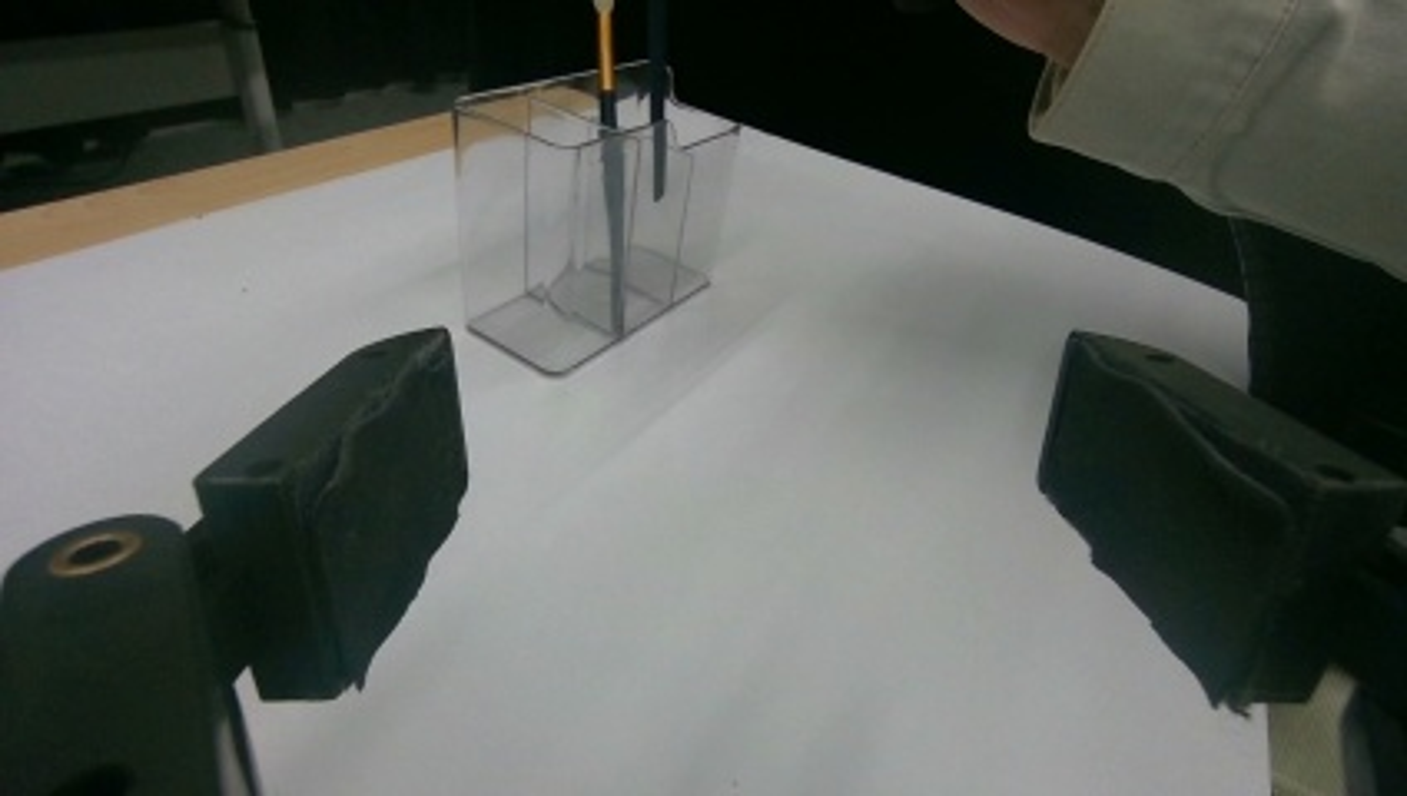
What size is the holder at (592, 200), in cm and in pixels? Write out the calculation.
True size ~ 12.4 cm
Opposite edges: (590, 74), (612, 342)
Size in pixels = sqrt((612 - 590)**2 + (342 - 74)**2) = 269 px
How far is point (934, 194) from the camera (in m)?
0.552
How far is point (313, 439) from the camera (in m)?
0.068
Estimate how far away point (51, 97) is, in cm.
134.6
